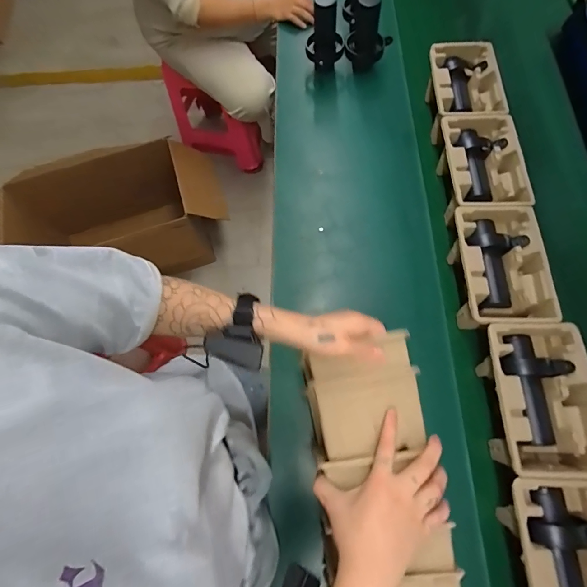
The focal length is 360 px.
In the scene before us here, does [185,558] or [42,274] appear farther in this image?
[42,274]

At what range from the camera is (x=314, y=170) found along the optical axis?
0.84 meters

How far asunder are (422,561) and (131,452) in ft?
1.10

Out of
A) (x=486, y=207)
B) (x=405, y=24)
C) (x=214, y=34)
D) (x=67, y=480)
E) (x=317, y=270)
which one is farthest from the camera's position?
(x=405, y=24)

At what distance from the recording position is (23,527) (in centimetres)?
17.3

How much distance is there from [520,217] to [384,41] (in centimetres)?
56.5

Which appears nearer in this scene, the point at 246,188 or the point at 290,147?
the point at 290,147

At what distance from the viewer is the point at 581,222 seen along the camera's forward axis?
1.09 metres

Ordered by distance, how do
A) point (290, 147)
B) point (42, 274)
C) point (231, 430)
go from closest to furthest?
point (42, 274) < point (231, 430) < point (290, 147)

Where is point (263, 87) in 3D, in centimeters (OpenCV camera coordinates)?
(-9.8, -67.7, 113.3)

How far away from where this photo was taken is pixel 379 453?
416 mm

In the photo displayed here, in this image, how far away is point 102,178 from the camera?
1.34 meters

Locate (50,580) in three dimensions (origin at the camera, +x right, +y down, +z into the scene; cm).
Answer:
(-11.3, 13.3, 17.6)

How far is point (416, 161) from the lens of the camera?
0.85 metres

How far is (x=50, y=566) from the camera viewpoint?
178 mm

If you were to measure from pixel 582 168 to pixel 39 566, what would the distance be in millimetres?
1390

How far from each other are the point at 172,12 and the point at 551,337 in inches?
48.23

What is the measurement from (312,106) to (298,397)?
2.475ft

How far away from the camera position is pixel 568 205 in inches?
44.52

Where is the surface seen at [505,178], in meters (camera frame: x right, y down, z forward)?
(0.434, -0.237, 0.714)

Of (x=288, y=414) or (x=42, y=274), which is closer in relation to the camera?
(x=42, y=274)

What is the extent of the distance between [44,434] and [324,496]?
309 mm

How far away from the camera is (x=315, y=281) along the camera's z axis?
796 mm
